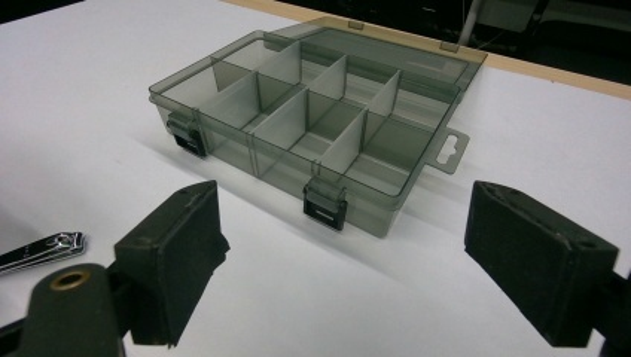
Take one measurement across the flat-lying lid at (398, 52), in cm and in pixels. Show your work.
Real size ≈ 21.2 cm
Endpoints: (294, 26), (474, 71)
Size in pixels = √((474 - 294)² + (71 - 26)²) = 186 px
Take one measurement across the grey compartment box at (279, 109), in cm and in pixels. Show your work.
Real size ≈ 22.3 cm
Endpoints: (158, 82), (464, 152)
Size in pixels = √((464 - 158)² + (152 - 82)²) = 314 px
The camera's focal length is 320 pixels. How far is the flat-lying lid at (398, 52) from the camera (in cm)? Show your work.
Distance = focal length · real size / size in pixels = 320 · 21.2 / 186 = 36.5 cm
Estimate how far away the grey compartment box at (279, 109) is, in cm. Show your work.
Distance = focal length · real size / size in pixels = 320 · 22.3 / 314 = 22.7 cm
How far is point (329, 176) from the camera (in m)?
0.179
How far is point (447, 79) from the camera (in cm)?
32.4
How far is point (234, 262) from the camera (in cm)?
18.6
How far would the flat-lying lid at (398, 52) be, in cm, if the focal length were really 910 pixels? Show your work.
Distance = focal length · real size / size in pixels = 910 · 21.2 / 186 = 103.7 cm
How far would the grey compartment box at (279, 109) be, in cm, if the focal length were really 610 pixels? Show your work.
Distance = focal length · real size / size in pixels = 610 · 22.3 / 314 = 43.3 cm
